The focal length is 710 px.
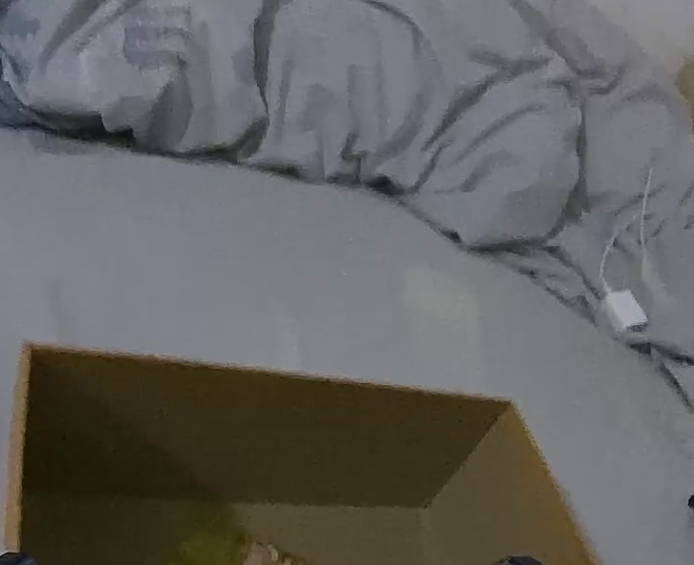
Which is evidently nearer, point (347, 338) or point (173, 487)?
point (173, 487)

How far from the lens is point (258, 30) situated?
858 millimetres

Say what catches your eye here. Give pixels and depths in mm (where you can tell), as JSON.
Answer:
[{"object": "crumpled grey-blue duvet", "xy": [255, 58], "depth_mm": 851}, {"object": "white cable", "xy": [627, 311]}]

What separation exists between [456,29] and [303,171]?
339mm

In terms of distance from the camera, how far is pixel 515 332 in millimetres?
791

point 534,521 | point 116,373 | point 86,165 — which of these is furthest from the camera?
point 86,165

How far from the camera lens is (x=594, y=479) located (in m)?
0.62

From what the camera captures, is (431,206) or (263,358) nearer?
(263,358)

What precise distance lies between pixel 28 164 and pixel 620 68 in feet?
3.23

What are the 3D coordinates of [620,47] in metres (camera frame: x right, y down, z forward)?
(0.503, -0.444, 1.194)

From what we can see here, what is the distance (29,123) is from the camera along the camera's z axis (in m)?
0.74

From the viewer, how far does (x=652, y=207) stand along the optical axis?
1.06 metres

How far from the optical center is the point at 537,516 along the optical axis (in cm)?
39.0

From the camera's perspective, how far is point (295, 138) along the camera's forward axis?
87.1 cm

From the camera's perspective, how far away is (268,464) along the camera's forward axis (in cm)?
40.4

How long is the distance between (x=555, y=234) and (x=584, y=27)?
0.45 meters

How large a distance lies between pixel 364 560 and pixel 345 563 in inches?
0.59

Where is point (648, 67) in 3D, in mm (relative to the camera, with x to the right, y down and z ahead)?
(576, -425, 1231)
